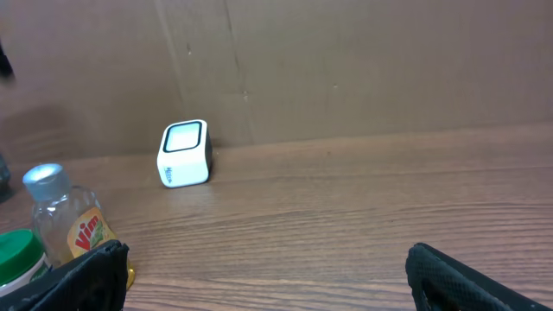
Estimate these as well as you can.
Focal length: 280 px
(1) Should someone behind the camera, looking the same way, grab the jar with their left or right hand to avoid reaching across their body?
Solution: Left.
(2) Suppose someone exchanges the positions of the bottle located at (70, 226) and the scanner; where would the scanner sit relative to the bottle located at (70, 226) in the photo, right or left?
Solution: Left.
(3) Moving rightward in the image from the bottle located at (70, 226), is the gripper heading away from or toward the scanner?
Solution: Toward.
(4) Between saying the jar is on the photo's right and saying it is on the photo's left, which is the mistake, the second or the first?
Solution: The first.
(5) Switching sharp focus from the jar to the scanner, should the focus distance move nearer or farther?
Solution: Farther.
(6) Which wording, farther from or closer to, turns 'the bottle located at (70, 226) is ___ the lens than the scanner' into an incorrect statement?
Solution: Farther from.
